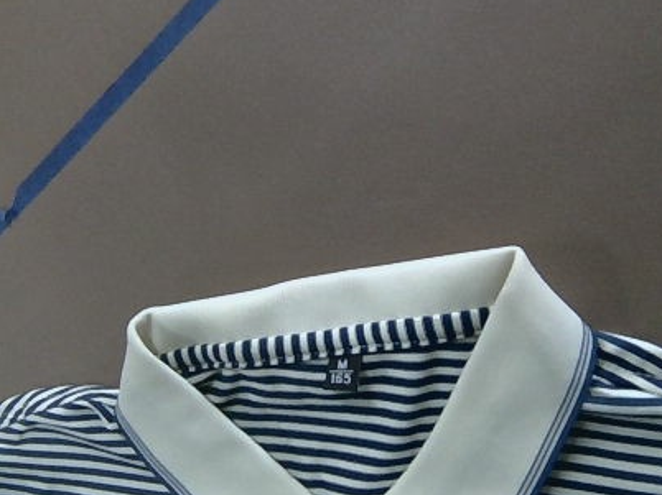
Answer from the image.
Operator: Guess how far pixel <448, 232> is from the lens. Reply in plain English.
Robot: Roughly 11.1 inches from the viewpoint.
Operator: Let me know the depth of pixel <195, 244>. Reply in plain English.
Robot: Roughly 12.5 inches.
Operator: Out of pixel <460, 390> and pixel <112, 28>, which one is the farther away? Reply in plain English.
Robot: Pixel <112, 28>, I'd say.
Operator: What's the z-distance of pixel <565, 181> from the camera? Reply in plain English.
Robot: I'd say 10.5 inches.
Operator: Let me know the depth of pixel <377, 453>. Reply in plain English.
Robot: It's 11.1 inches away.
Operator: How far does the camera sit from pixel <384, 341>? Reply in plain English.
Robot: Maybe 10.8 inches.
